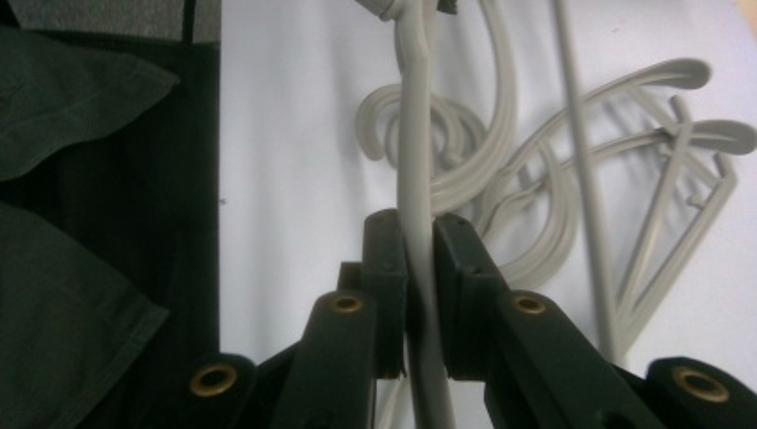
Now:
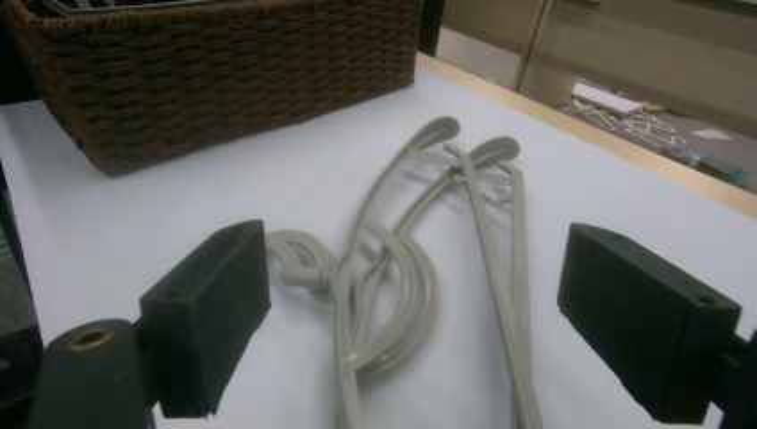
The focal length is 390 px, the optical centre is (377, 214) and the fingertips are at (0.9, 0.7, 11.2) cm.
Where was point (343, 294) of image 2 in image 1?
[489, 208]
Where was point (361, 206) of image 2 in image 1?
[549, 123]
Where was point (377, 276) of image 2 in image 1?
[521, 204]
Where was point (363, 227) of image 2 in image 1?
[537, 149]
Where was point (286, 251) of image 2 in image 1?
[455, 130]
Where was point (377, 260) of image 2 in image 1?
[530, 189]
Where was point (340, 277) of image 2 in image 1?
[492, 192]
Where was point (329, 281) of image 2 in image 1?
[485, 188]
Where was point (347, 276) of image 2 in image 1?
[498, 193]
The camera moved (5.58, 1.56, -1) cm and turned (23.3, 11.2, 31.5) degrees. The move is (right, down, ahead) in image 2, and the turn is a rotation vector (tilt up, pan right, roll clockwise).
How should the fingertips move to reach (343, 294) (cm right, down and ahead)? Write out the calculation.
In image 1: (489, 208)
Lens distortion: small
Corrected for the turn = (489, 208) rotated by (-23.3, -11.2, -31.5) degrees = (440, 324)
Parallax in x = 440 - 343 = 97 px
Pixels from centre = 440 - 377 = 63 px
Depth = (focal length * move right - pixels from centre * move ahead) / parallax = (390 * 5.58 - 63 * (-1)) / 97 = (2176.2 - (-63)) / 97 = 2239.2 / 97 = 23.1 cm
Right of the camera = (x - centre x) * depth / focal length = (343 - 377) * 23.1 / 390 = -2.0 cm
Down from the camera = (y - centre y) * depth / focal length = (294 - 214) * 23.1 / 390 = 4.7 cm
From the fingertips = (right, down, depth) - fingertips = (-2.0, 4.7, 23.1) - (0.9, 0.7, 11.2) = (-2.9, 4.0, 11.9) cm
Would closing now pinch that exact spot? no
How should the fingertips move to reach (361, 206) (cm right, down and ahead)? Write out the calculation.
In image 1: (549, 123)
Lens distortion: small
Corrected for the turn = (549, 123) rotated by (-23.3, -11.2, -31.5) degrees = (437, 227)
Parallax in x = 437 - 361 = 76 px
Pixels from centre = 437 - 377 = 60 px
Depth = (focal length * move right - pixels from centre * move ahead) / parallax = (390 * 5.58 - 60 * (-1)) / 76 = (2176.2 - (-60)) / 76 = 2236.2 / 76 = 29.4 cm
Right of the camera = (x - centre x) * depth / focal length = (361 - 377) * 29.4 / 390 = -1.2 cm
Down from the camera = (y - centre y) * depth / focal length = (206 - 214) * 29.4 / 390 = -0.6 cm
From the fingertips = (right, down, depth) - fingertips = (-1.2, -0.6, 29.4) - (0.9, 0.7, 11.2) = (-2.1, -1.3, 18.2) cm
Would closing now pinch that exact spot? no
